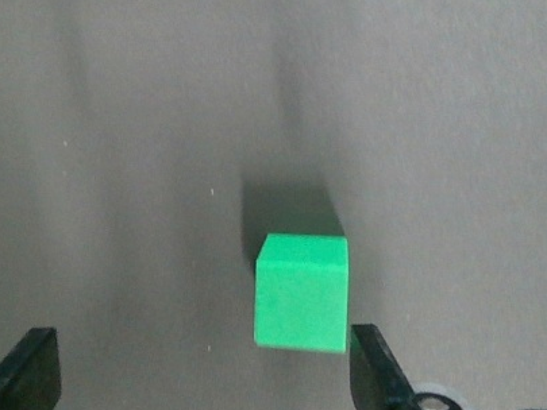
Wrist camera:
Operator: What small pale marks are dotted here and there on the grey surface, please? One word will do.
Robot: Specks
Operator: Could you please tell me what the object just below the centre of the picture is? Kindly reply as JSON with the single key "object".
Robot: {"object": "green cube"}
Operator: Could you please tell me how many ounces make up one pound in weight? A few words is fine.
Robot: 16 ounces
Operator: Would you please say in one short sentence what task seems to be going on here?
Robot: The gripper seems to be moving in to pick up a green block.
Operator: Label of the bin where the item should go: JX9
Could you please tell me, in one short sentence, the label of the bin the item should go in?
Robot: The item should go in the bin labelled JX9.
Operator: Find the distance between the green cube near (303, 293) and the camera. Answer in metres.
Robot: 0.205 meters.
